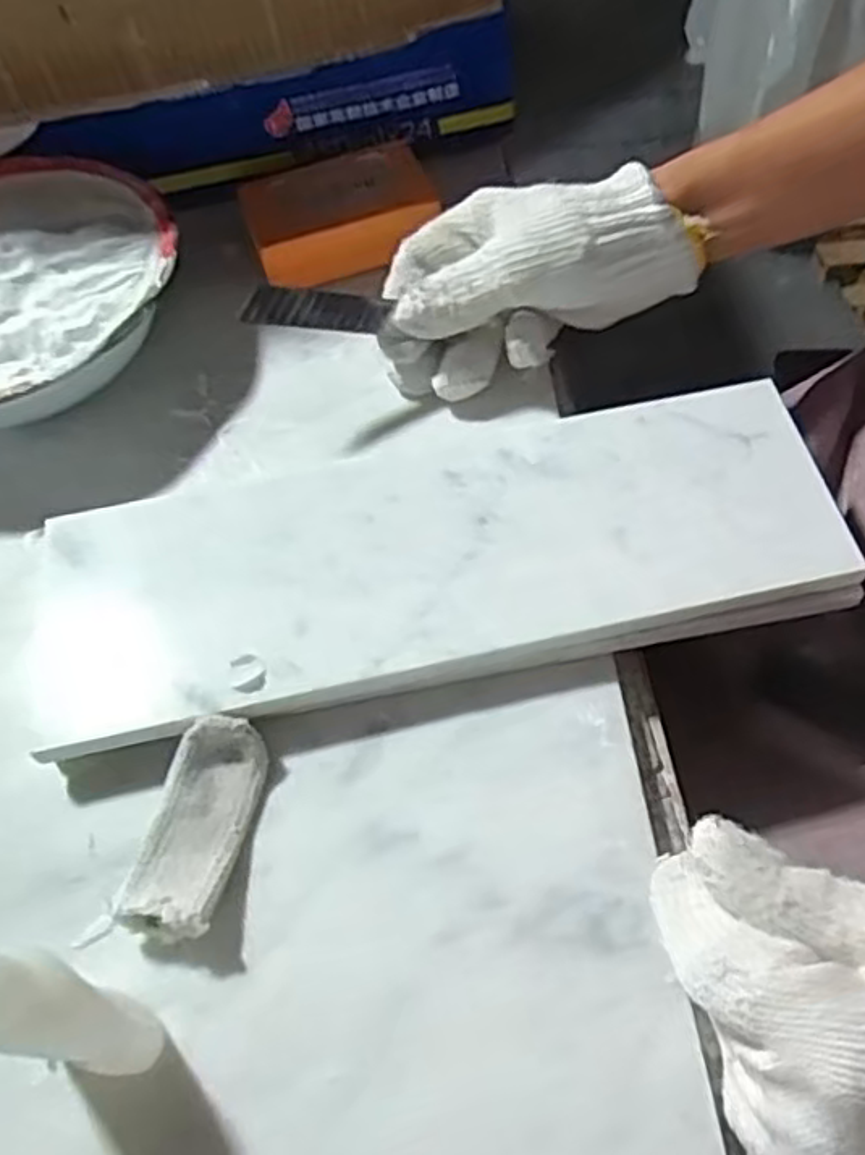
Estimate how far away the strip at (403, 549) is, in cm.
36.5
